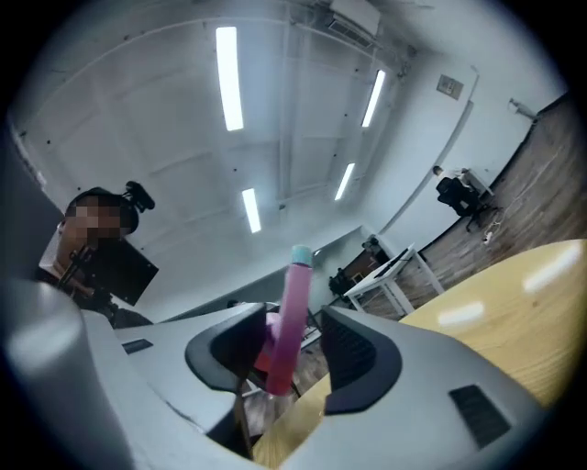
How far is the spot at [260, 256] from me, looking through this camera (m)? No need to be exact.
Roughly 4.95 m.

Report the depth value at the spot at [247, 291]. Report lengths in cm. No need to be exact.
Roughly 506 cm.

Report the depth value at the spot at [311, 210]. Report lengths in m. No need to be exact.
Roughly 5.86 m.

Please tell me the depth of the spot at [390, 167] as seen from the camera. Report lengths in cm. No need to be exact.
Roughly 406 cm.

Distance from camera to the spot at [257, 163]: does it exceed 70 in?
Yes.

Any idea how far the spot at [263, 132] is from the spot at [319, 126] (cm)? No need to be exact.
Roughly 155 cm.

